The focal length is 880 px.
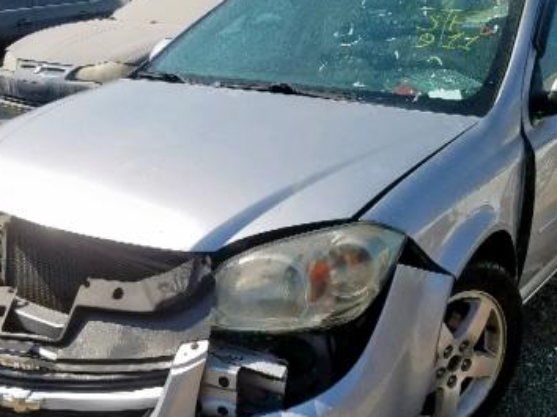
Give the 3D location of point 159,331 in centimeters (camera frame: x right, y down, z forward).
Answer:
(-30, 31, 222)

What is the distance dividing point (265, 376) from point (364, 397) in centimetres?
27

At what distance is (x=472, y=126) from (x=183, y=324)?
126cm

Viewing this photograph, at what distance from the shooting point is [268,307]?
223 cm

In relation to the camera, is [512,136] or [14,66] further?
[14,66]

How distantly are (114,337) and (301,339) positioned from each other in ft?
1.58

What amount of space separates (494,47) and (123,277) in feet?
5.65

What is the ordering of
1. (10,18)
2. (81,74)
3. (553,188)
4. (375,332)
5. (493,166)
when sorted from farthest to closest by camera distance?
(10,18) → (81,74) → (553,188) → (493,166) → (375,332)

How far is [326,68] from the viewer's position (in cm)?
340

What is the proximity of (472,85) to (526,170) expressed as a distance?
0.35 meters

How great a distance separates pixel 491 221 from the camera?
2846 millimetres

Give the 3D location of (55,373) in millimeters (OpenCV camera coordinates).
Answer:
(-569, 423, 2195)

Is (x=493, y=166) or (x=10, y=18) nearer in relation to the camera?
(x=493, y=166)

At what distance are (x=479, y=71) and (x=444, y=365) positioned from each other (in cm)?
113

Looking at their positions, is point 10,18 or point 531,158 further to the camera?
point 10,18

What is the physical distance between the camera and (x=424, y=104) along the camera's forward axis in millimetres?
3109

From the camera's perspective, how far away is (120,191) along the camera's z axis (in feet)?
7.83

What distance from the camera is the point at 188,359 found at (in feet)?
6.91

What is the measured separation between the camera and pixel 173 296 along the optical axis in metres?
2.23

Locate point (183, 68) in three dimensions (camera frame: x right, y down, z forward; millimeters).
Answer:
(-398, -583, 3659)

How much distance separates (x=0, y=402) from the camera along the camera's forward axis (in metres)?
2.19

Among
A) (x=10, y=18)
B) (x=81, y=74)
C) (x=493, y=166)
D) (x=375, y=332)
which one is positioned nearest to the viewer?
(x=375, y=332)

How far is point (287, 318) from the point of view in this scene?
2.23 m
